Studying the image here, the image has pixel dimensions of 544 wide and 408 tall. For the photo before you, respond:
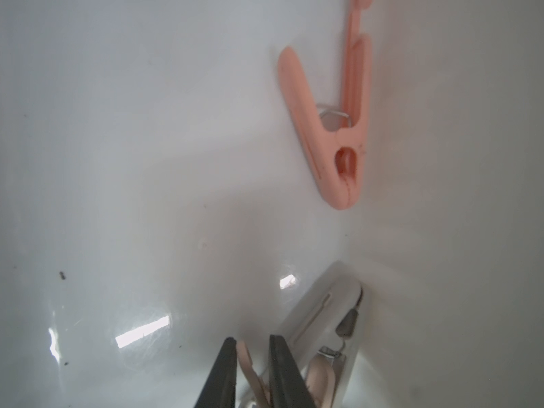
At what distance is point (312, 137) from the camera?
0.289 ft

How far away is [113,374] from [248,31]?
0.467 ft

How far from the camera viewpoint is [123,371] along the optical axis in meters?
0.090

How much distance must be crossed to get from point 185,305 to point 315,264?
60mm

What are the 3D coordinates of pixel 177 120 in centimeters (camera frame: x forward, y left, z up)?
(8.6, 3.7, 3.0)

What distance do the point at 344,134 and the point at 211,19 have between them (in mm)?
64

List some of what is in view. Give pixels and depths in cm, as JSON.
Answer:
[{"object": "salmon-pink clothespin", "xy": [328, 141], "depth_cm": 8.7}, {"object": "peach-tan clothespin", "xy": [246, 356], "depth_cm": 9.7}, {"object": "grey clothespin", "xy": [324, 310], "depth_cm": 9.9}]

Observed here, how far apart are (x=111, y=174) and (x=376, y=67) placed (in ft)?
0.357

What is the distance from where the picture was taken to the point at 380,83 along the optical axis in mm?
94

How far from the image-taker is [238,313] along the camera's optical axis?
0.326ft

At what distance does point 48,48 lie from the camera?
0.075 metres

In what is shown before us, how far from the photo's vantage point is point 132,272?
0.287 feet

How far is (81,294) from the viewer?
0.083m

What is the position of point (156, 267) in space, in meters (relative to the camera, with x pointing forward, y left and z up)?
(0.090, 0.048, -0.025)

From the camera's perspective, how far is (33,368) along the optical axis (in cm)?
7.9
